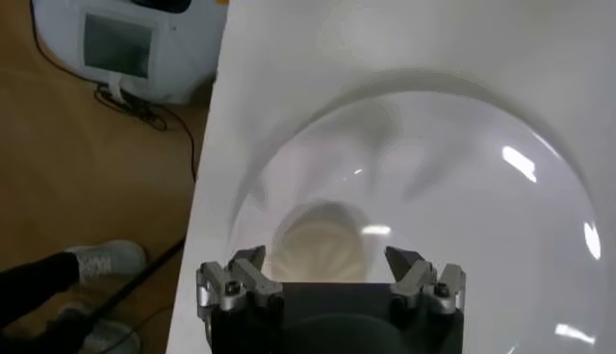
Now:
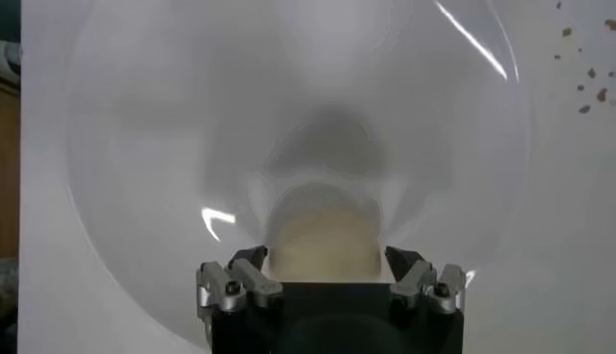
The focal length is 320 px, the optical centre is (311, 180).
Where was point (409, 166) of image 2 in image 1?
[487, 304]
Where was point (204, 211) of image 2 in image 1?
hidden
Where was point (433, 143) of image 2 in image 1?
[512, 289]
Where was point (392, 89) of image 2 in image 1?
[483, 240]
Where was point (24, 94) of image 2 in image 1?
[194, 207]
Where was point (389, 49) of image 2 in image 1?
[486, 208]
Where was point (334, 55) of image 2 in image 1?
[439, 207]
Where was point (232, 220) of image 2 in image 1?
hidden
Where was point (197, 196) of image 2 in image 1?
hidden
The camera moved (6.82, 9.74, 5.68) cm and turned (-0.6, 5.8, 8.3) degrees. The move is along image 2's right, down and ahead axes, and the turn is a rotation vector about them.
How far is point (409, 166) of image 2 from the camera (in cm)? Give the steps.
In image 1: (487, 304)
Lens distortion: small
Without the rotation = (487, 304) rotated by (0.6, -5.8, -8.3) degrees = (461, 271)
Parallax in y = 271 - 166 = 105 px
Pixels from centre = 271 - 180 = 91 px
Depth = (focal length * move down - pixels from centre * move ahead) / parallax = (320 * 9.74 - 91 * 5.68) / 105 = (3116.8 - 516.88) / 105 = 2599.92 / 105 = 24.8 cm
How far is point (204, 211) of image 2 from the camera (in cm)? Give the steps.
In image 1: hidden, so can't triangulate
Estimated depth ~ 23.0 cm
